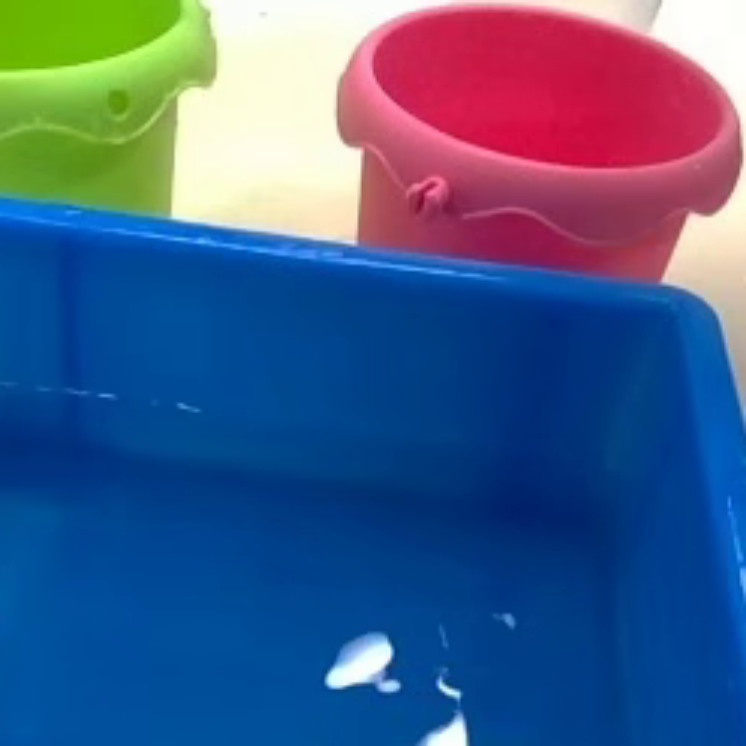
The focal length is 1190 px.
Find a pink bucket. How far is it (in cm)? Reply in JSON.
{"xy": [452, 100], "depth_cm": 36.8}
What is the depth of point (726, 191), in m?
0.30
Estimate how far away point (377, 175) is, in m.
0.31
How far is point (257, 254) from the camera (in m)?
0.27
